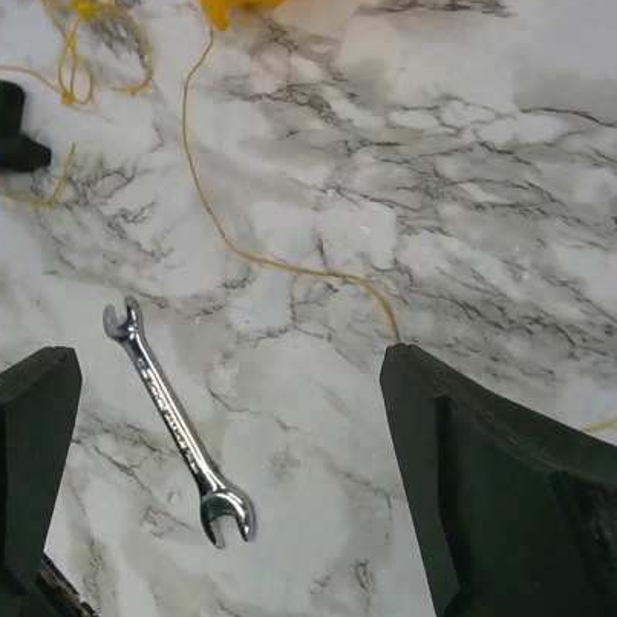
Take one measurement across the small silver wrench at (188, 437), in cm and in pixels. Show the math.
True size ≈ 12.6 cm
Edges: (125, 311), (227, 515)
Apparent size = √((227 - 125)² + (515 - 311)²) = 228 px
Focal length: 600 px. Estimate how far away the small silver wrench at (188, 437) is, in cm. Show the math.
Depth = focal length · true size / apparent size = 600 · 12.6 / 228 = 33.2 cm
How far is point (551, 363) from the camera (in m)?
0.245
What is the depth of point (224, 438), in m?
0.312
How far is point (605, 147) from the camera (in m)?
0.245
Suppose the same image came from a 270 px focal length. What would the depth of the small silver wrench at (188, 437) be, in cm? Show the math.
Depth = focal length · true size / apparent size = 270 · 12.6 / 228 = 14.9 cm
